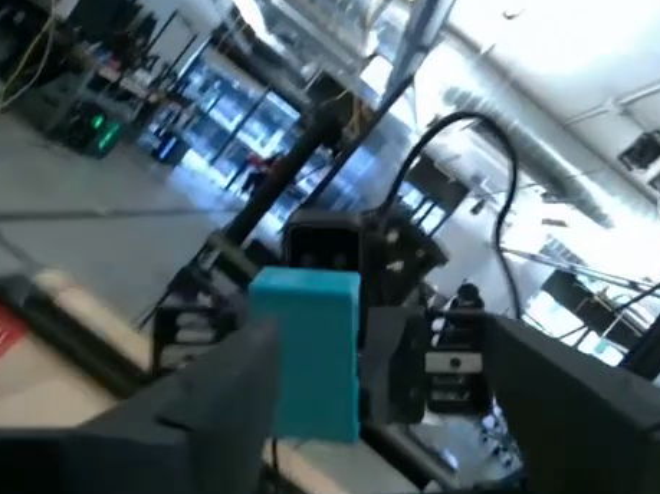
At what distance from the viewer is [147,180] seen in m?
4.848

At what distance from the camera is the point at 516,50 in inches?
134.44

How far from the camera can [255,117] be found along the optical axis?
187.73 inches

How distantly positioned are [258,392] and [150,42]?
517.1cm

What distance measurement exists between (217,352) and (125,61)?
198.60 inches

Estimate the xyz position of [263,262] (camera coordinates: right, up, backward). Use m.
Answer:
(-0.148, -0.034, -1.053)

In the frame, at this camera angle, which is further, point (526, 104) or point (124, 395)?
point (526, 104)

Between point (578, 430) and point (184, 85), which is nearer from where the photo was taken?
point (578, 430)

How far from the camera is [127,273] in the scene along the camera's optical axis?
294.5cm

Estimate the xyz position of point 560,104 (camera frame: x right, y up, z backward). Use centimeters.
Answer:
(178.7, 111.0, -357.0)

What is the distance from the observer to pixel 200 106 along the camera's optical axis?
4.810 meters

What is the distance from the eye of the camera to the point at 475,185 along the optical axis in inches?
167.45

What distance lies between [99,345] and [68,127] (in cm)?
427.0

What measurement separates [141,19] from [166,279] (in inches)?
108.05

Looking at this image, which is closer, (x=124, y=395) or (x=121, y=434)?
(x=121, y=434)

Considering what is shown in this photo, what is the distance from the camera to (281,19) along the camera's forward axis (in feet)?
15.369

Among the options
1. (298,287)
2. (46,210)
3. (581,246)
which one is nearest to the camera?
(298,287)

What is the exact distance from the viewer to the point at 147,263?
10.672ft

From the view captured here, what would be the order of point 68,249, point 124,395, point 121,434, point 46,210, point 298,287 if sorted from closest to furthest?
point 121,434 < point 298,287 < point 124,395 < point 68,249 < point 46,210

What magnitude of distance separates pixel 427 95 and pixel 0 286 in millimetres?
4358

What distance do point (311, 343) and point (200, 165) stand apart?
499.4 cm

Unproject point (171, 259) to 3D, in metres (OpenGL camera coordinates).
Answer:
(-1.215, -0.095, -3.609)

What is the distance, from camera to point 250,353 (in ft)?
0.277
